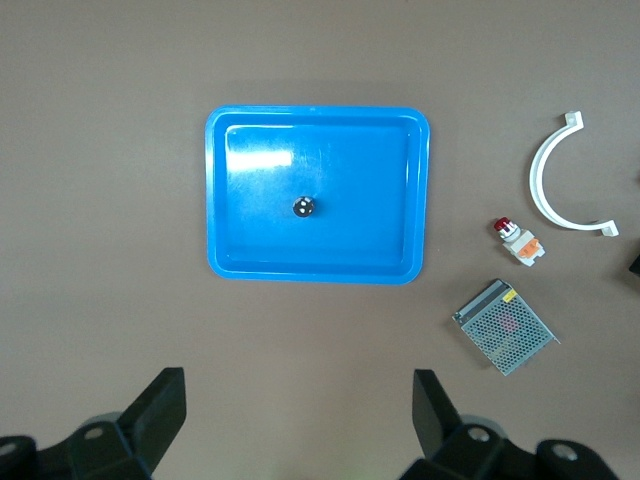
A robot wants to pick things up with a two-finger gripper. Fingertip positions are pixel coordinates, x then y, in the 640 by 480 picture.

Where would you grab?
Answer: [[500, 253], [528, 226]]

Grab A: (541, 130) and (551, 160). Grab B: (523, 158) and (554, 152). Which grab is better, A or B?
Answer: A

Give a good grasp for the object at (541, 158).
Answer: [[522, 209], [553, 196]]

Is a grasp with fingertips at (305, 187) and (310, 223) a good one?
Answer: Yes

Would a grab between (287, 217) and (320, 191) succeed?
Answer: Yes

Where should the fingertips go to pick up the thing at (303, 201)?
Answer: [[297, 192], [313, 220]]

